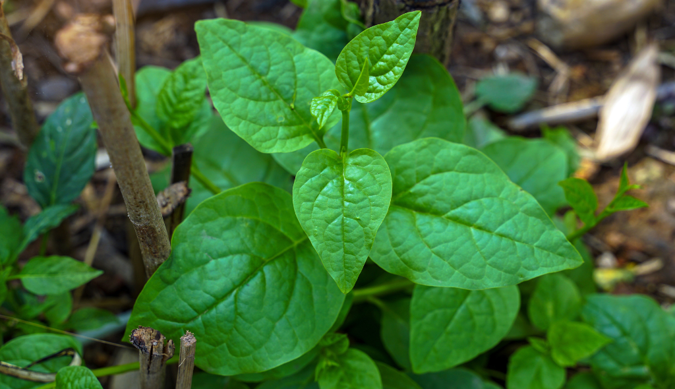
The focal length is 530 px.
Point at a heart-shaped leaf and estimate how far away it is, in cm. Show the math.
Position in the image: (242, 283)
Opposite edges: (127, 326), (317, 257)
Size in pixels = sqrt((317 - 127)**2 + (326 - 257)**2) = 202 px
Physical size ~ 9.9 cm
Depth = focal length * physical size / size in pixels = 530 * 9.9 / 202 = 26.0 cm
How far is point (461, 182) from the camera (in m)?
0.268
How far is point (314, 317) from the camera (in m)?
0.269
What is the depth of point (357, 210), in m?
0.233
